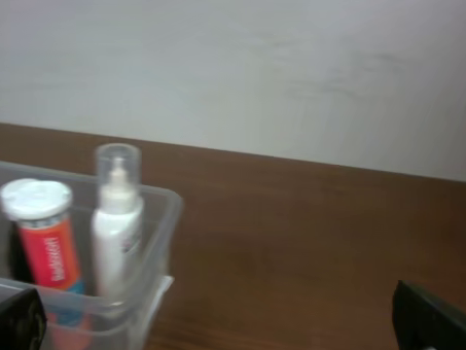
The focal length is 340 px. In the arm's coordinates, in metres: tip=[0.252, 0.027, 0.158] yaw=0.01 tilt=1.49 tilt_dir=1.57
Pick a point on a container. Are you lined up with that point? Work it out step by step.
Container: at (153, 273)
Going straight down, the gripper lands: below the picture
Gap right in the picture: about -0.029 m
Gap up in the picture: about 0.104 m
Picture right, in the arm's axes = (cos(yaw), sin(yaw)) = (cos(0.01), sin(0.01)) = (1.000, 0.010)
Picture up, in the arm's axes = (-sin(yaw), cos(yaw)) = (-0.010, 1.000)
Move = gap right * picture right + gap up * picture up = -0.029 * (1.000, 0.010) + 0.104 * (-0.010, 1.000) = (-0.030, 0.104) m
New position = tip + move = (0.252, 0.027) + (-0.030, 0.104) = (0.222, 0.131) m
Length of the move = sqrt((-0.030)^2 + 0.104^2) = 0.108 m
Lined up (within 0.02 m)? 0.108 >= 0.02, so no
